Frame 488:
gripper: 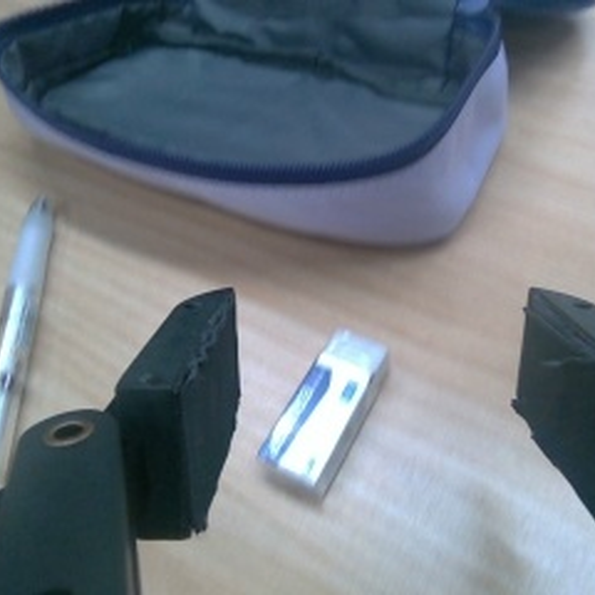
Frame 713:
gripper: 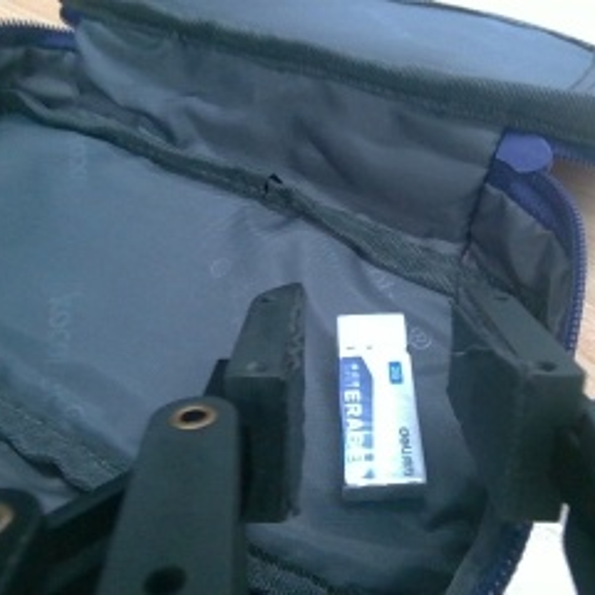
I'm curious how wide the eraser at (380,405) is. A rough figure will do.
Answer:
17 mm
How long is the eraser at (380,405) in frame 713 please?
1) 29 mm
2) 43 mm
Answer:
2)
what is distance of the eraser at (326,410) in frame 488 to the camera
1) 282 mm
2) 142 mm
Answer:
2)
